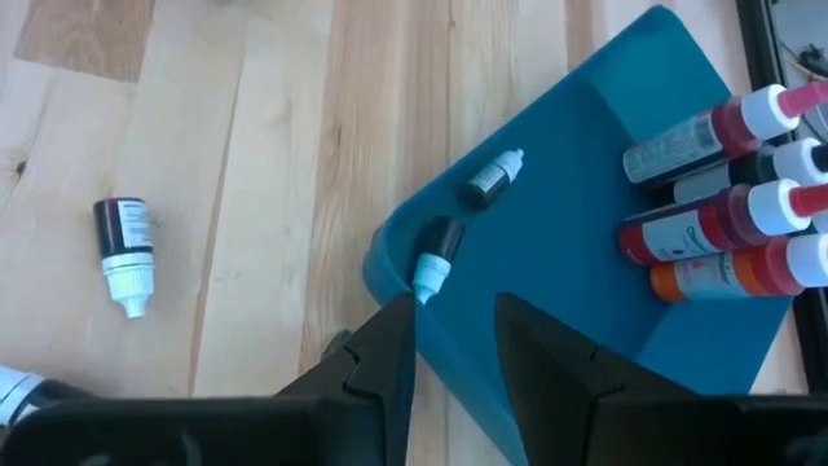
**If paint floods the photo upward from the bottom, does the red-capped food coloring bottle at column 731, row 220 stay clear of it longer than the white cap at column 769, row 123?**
no

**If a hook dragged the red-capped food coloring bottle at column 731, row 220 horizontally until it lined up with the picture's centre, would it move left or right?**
left

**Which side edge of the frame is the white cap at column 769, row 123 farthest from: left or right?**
left

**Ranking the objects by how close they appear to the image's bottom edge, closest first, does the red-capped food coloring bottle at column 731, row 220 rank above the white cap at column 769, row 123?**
yes

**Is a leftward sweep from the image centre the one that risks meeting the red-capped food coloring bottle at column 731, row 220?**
no

